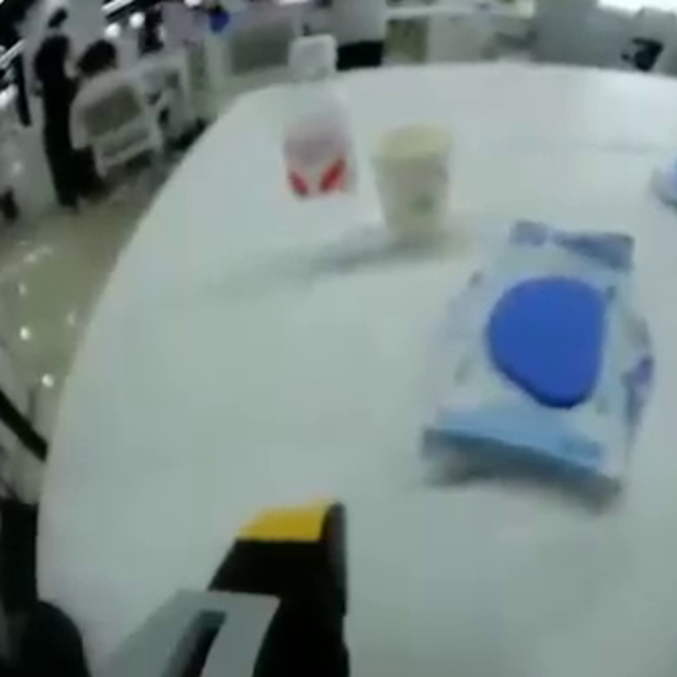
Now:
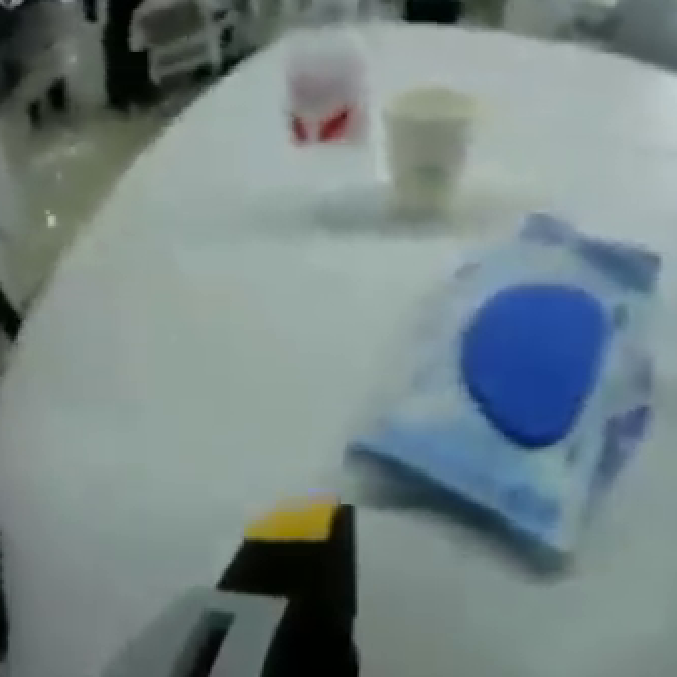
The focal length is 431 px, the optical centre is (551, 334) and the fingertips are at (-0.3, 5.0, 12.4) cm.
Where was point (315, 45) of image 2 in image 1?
[301, 104]
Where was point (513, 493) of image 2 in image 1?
[564, 441]
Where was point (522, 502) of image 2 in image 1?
[574, 446]
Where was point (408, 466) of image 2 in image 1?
[475, 438]
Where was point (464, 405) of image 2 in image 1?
[503, 385]
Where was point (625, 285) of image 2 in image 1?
[609, 266]
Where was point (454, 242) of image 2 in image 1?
[454, 260]
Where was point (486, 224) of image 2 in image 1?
[469, 241]
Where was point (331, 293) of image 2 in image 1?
[360, 321]
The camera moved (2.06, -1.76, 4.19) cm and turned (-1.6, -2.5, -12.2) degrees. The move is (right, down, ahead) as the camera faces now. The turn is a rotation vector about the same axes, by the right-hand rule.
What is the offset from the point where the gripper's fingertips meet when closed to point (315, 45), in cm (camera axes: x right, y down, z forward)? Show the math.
In image 1: (301, 104)
Lens distortion: too large to triangulate
Estimated depth ≈ 18.3 cm
Right of the camera ≈ -14.0 cm
Down from the camera ≈ -17.1 cm
From the fingertips = (right, down, depth) - fingertips = (-14.0, -17.1, 18.3) - (-0.3, 5.0, 12.4) = (-13.7, -22.1, 5.9) cm
Between the fingers? no
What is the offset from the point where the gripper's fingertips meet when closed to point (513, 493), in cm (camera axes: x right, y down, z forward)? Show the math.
In image 1: (564, 441)
Lens distortion: too large to triangulate
Estimated depth ≈ 17.4 cm
Right of the camera ≈ -1.6 cm
Down from the camera ≈ 6.8 cm
From the fingertips = (right, down, depth) - fingertips = (-1.6, 6.8, 17.4) - (-0.3, 5.0, 12.4) = (-1.3, 1.8, 5.0) cm
Between the fingers? no
